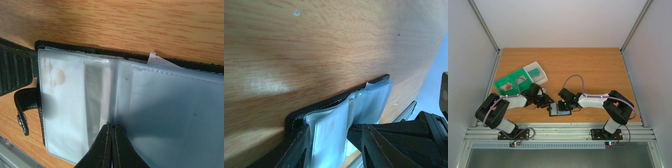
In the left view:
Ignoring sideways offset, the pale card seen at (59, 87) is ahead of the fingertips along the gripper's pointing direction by 0.016 metres.
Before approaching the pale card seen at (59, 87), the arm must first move 0.038 metres left and 0.026 metres up.
